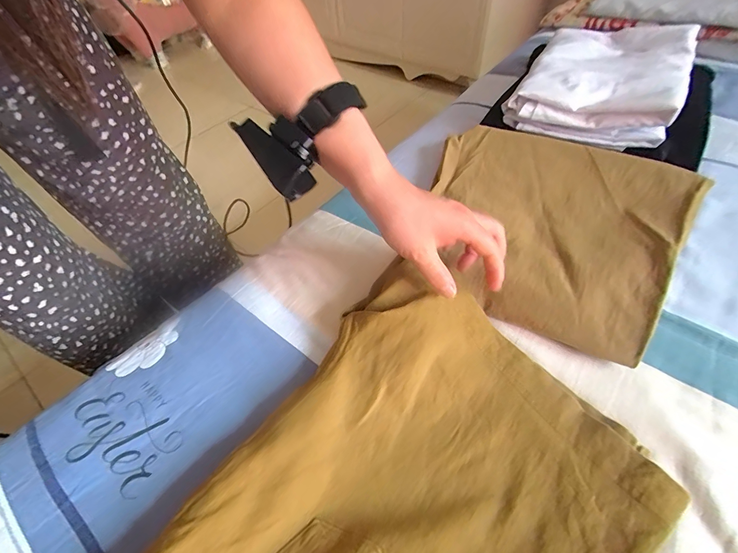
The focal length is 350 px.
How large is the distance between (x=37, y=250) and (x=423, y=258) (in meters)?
0.461

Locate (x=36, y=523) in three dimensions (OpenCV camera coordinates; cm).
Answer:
(-24.9, 18.5, 26.5)

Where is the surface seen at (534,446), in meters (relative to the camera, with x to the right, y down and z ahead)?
(0.126, 0.130, 0.271)

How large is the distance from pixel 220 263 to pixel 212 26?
0.456 m

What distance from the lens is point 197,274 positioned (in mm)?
655

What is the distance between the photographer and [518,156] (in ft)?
1.554

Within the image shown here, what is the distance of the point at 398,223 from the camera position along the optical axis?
0.905 feet

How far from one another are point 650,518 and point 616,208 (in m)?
0.306

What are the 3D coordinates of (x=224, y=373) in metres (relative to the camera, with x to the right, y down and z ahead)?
(-0.136, 0.091, 0.333)

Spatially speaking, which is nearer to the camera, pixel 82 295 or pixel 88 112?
pixel 88 112

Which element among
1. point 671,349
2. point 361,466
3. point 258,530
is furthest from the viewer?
point 671,349

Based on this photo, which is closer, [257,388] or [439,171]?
[257,388]

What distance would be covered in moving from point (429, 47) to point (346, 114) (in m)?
1.489

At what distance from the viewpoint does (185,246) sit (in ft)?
1.970

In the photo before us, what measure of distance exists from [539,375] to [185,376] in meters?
0.320

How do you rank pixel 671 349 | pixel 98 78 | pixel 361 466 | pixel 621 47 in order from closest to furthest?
pixel 361 466, pixel 671 349, pixel 98 78, pixel 621 47

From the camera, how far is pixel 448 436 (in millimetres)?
281

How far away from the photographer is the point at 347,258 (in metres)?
0.409

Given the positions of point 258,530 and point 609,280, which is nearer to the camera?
point 258,530

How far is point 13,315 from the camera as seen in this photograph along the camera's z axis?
425 millimetres

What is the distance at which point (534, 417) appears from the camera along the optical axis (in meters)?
0.283

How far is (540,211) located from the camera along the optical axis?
0.418m

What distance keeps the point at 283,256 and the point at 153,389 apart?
0.620 feet
